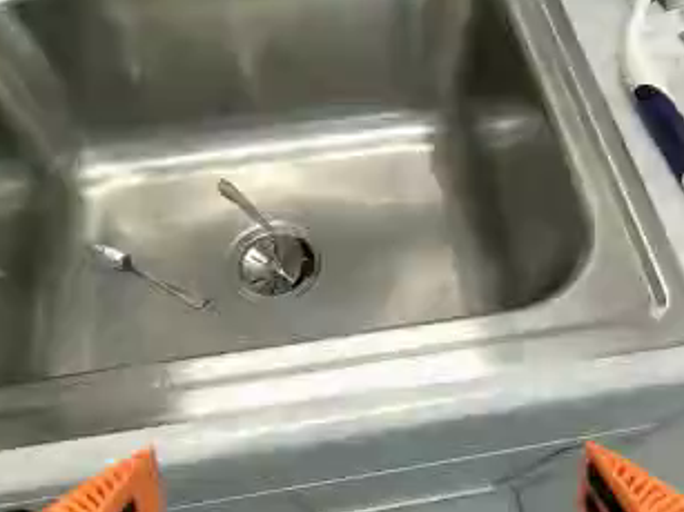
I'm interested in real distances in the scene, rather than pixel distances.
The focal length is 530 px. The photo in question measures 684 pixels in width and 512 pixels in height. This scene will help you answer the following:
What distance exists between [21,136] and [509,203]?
0.50m

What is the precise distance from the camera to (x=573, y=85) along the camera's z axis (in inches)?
18.34

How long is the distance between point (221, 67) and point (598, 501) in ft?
1.95

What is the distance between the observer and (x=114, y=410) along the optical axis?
340 mm

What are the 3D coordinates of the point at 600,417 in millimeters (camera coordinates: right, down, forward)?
(205, 128, 403)

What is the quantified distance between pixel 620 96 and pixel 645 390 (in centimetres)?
24.9

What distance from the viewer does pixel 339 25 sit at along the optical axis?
0.61 m

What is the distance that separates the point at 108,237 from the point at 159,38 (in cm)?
22.3

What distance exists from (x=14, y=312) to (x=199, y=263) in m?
0.20

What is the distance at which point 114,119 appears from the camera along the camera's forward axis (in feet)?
2.16

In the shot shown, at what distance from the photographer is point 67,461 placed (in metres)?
0.33

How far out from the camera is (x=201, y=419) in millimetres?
334

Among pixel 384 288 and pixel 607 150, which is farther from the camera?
pixel 384 288

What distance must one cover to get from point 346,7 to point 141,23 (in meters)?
0.21

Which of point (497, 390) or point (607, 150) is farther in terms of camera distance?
point (607, 150)

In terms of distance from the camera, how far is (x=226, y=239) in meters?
0.66

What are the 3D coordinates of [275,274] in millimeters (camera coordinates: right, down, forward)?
(-78, 24, 635)

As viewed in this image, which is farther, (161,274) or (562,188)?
(161,274)

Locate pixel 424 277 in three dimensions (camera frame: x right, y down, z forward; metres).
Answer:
(0.095, 0.025, 0.618)

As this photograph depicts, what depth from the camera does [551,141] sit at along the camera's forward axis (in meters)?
0.45

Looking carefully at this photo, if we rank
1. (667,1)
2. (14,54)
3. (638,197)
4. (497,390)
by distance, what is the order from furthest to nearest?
(14,54) → (667,1) → (638,197) → (497,390)

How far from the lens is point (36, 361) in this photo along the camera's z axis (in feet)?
1.67

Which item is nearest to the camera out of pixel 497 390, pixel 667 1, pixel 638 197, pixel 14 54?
pixel 497 390
